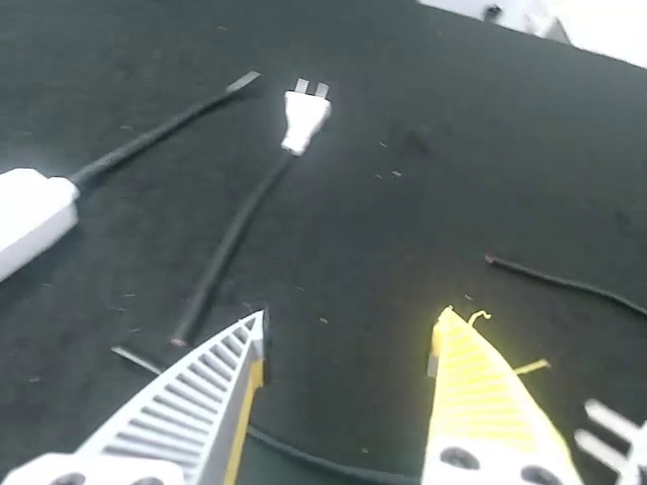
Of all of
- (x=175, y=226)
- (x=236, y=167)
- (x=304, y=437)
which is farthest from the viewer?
(x=236, y=167)

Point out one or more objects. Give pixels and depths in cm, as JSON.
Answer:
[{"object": "white socket", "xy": [25, 216], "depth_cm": 19.4}, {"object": "loose plug", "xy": [304, 112], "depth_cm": 28.7}]

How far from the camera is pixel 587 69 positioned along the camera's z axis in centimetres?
40.3

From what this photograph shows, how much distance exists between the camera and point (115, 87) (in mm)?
266

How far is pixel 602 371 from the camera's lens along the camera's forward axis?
9.14 inches

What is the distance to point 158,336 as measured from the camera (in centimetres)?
19.3

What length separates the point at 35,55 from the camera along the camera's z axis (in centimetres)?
26.6

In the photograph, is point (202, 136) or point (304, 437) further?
point (202, 136)

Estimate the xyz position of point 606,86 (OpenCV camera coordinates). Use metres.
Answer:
(0.251, -0.128, 0.393)

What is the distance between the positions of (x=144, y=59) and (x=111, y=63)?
0.019m

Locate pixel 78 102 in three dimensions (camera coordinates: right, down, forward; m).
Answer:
(-0.128, -0.074, 0.253)

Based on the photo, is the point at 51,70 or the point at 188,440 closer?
the point at 188,440

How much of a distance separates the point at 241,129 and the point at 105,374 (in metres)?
0.152

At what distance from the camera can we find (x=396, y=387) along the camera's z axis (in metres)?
0.204

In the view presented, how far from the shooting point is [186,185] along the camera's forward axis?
0.784 feet

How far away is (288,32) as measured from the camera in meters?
0.335

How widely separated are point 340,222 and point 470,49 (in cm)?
22.9
